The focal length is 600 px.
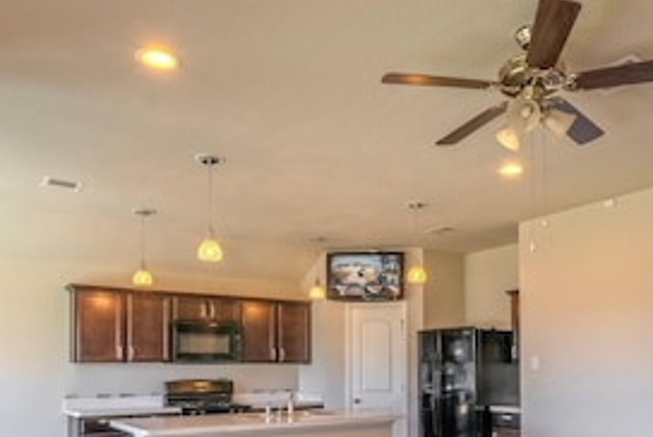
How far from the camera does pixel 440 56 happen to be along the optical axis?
277 cm

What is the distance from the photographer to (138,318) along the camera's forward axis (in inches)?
246

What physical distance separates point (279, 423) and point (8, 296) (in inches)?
127

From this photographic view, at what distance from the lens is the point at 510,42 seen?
105 inches

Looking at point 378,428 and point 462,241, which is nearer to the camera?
point 378,428

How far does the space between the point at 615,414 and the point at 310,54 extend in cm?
383

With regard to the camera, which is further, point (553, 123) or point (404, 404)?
point (404, 404)

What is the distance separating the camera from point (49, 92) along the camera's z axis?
10.2 ft

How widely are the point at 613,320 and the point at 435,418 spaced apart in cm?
233

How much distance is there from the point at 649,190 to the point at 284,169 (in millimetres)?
2836

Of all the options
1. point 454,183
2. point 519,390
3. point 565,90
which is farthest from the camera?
point 519,390

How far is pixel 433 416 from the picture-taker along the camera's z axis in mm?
6346

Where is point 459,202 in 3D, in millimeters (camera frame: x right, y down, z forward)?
(1132, -81, 5189)

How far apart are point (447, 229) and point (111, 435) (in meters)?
3.93

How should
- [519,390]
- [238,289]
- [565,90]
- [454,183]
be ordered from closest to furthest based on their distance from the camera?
[565,90] → [454,183] → [519,390] → [238,289]

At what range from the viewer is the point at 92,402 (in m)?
5.96

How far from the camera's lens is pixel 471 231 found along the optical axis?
246 inches

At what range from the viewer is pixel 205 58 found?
2788mm

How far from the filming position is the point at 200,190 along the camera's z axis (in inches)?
187

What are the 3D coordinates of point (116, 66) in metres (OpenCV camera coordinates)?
(-0.95, -0.65, 2.85)

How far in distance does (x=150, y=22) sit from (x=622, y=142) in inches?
112

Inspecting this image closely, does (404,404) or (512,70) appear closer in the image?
(512,70)

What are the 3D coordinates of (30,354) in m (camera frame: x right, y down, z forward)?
(-2.96, 1.39, 5.77)
